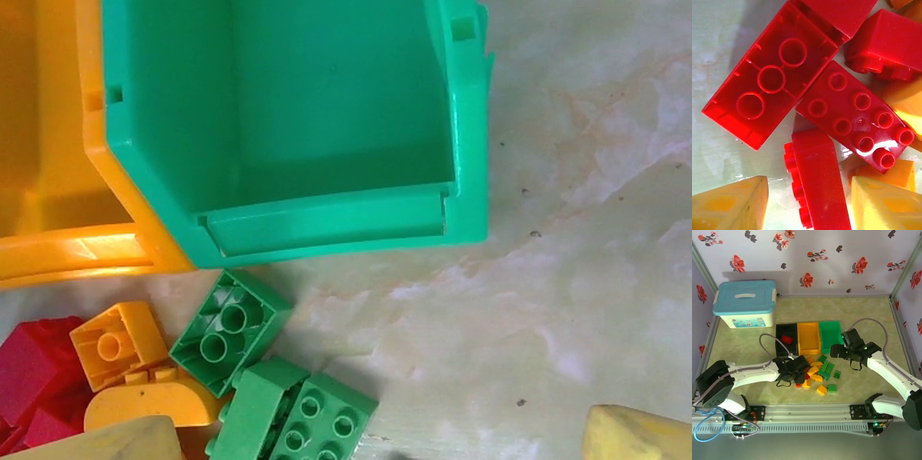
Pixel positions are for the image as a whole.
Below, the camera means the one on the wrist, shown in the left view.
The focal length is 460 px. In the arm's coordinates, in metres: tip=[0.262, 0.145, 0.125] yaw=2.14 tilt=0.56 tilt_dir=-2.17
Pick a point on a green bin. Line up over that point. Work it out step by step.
Green bin: at (462, 123)
Where the gripper would land: (440, 354)
Offset right in the picture ≈ 0.016 m
Offset up in the picture ≈ 0.077 m
Picture right, in the arm's axes = (cos(yaw), sin(yaw)) = (cos(2.14), sin(2.14)) = (-0.539, 0.842)
Picture up, in the arm's axes = (-sin(yaw), cos(yaw)) = (-0.842, -0.539)
Move = offset right × picture right + offset up × picture up = 0.016 × (-0.539, 0.842) + 0.077 × (-0.842, -0.539) = (-0.073, -0.028) m
Target = tip + move = (0.262, 0.145) + (-0.073, -0.028) = (0.189, 0.117) m
Distance to move = √((-0.073)² + (-0.028)²) = 0.078 m
Lined up before the move (within 0.02 m)? 0.078 ≥ 0.02, so no
